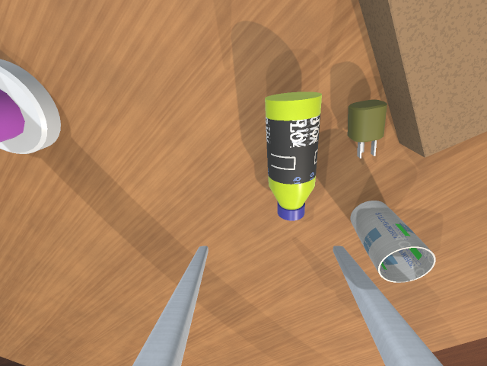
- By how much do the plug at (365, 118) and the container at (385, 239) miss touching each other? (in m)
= 0.069
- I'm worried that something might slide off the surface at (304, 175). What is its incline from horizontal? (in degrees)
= 22
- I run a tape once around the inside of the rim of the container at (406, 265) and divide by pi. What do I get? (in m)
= 0.046
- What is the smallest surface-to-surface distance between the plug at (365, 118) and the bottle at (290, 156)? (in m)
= 0.030
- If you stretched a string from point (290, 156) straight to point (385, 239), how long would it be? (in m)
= 0.125
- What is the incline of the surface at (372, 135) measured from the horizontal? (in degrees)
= 1
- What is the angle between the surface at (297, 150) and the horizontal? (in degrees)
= 2
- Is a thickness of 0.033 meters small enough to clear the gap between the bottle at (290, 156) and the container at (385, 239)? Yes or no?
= Yes.
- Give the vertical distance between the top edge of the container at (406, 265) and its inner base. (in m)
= 0.074
